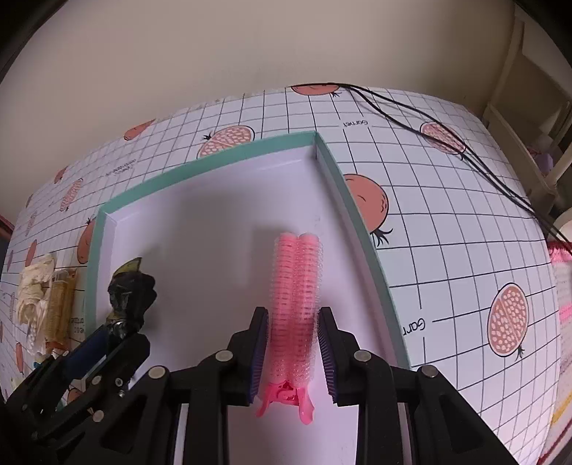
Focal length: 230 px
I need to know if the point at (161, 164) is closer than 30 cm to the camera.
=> Yes.
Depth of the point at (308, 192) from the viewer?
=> 18.5 cm.
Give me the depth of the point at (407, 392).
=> 5.5 cm.
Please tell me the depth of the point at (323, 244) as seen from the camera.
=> 16.2 cm.
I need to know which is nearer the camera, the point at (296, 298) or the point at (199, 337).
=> The point at (296, 298).
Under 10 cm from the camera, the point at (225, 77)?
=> No.
